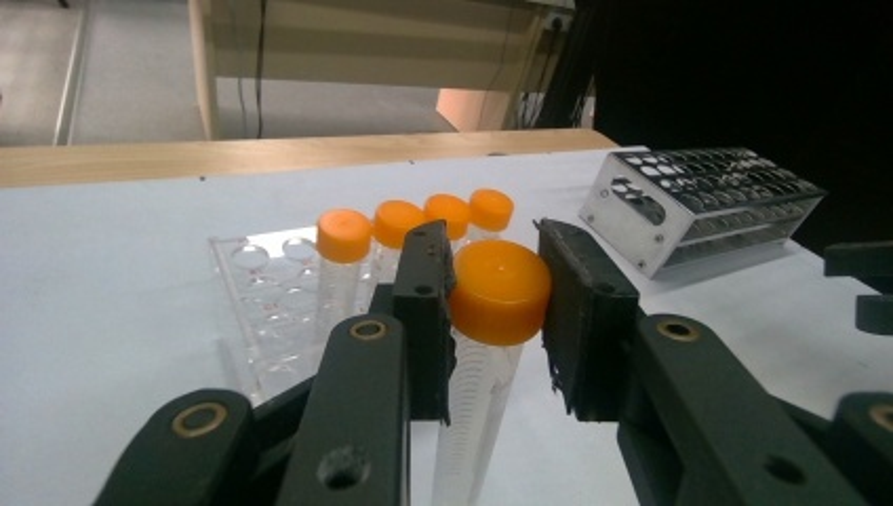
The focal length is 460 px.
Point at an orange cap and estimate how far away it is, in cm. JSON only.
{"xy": [504, 279], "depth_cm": 9.7}
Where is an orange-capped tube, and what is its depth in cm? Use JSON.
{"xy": [445, 205], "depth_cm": 19.8}
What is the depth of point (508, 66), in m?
1.751
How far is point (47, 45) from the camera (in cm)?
207.8
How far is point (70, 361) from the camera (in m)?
0.232
